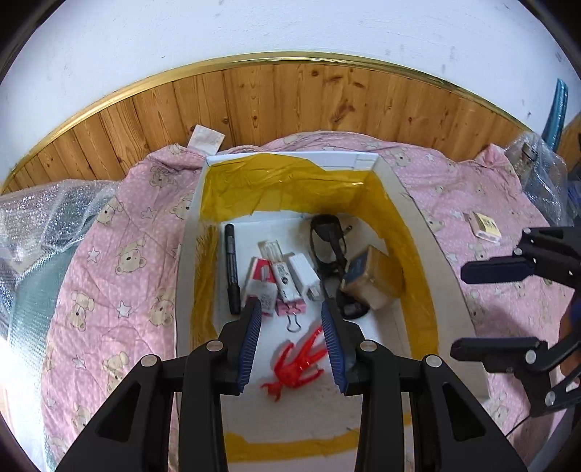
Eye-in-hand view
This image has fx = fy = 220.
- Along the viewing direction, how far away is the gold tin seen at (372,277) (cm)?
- 21.1 cm
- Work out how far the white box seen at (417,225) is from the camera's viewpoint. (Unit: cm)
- 20.0 cm
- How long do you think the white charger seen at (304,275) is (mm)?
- 63 mm
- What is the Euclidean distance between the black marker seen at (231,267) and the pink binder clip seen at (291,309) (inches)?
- 3.6 in
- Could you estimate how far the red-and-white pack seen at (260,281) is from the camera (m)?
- 0.264 m
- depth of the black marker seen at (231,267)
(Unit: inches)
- 10.9 in
